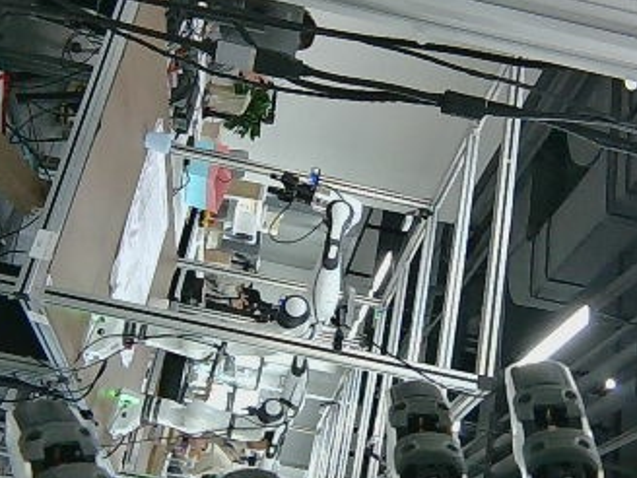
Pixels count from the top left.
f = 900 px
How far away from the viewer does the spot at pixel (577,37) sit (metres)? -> 0.56 m
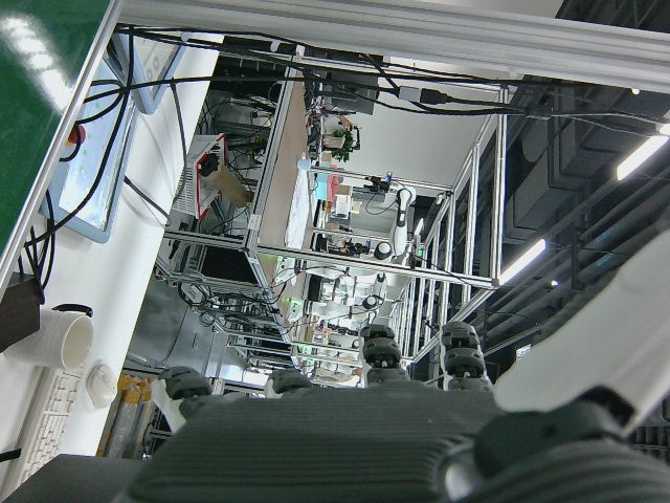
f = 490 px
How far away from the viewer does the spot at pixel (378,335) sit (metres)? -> 0.25 m
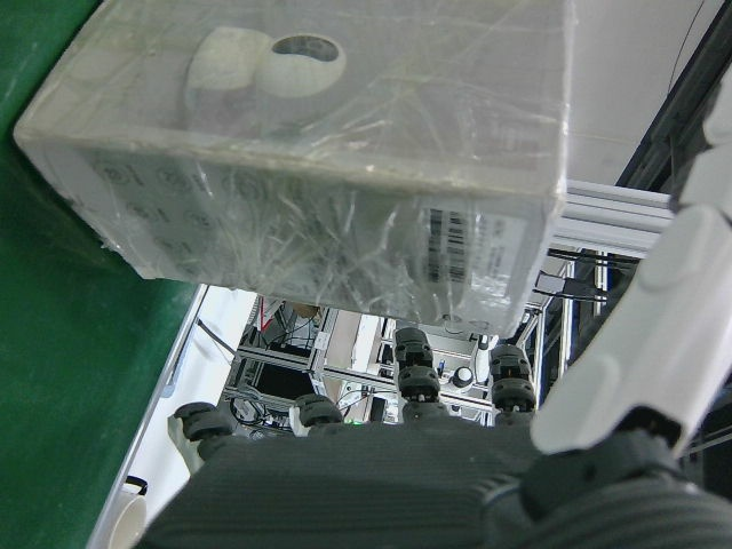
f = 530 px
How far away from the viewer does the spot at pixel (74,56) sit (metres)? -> 0.19 m
